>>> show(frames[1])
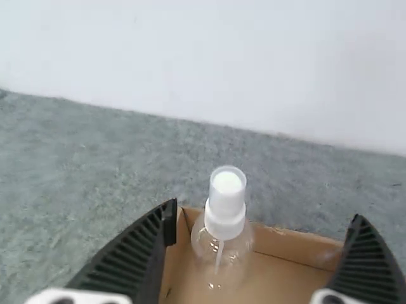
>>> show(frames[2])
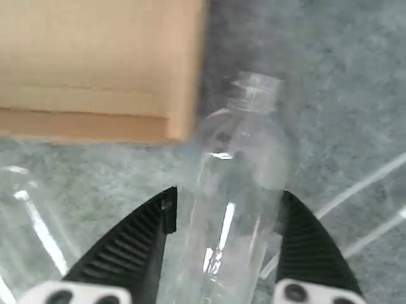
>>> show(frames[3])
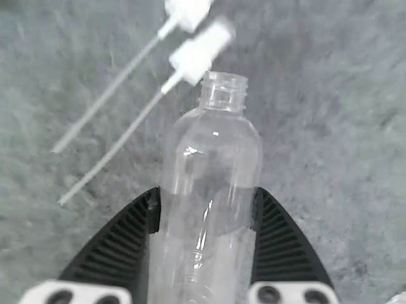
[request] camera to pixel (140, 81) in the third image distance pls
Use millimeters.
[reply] 198 mm
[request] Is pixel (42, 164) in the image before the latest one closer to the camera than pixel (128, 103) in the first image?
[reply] Yes
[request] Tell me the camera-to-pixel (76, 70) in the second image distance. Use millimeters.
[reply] 140 mm
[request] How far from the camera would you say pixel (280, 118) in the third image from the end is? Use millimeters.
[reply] 438 mm
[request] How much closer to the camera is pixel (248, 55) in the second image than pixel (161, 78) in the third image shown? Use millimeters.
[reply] 69 mm
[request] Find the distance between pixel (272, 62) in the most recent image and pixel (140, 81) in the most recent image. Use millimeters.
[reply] 98 mm
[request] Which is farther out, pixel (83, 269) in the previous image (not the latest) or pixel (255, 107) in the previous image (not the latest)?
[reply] Pixel (255, 107) in the previous image (not the latest)
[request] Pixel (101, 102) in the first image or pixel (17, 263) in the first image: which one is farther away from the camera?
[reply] Pixel (101, 102) in the first image
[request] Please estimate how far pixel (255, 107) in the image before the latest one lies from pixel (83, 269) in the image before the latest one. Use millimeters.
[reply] 97 mm
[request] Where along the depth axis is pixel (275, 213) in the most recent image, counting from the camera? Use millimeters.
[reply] 115 mm
